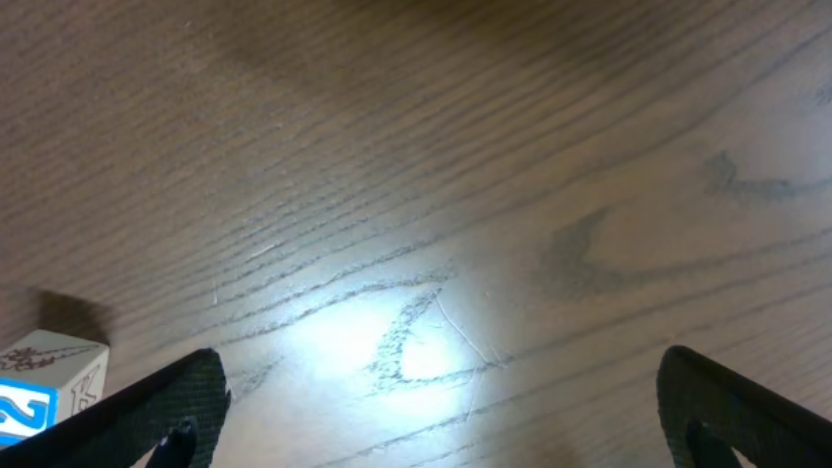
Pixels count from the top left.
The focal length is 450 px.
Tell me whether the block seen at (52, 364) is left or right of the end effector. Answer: Left, I think.
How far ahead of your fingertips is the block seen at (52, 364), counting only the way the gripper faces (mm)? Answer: Approx. 59 millimetres.
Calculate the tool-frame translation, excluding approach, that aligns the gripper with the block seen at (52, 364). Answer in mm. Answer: The gripper should go 148 millimetres to the left and 51 millimetres down.
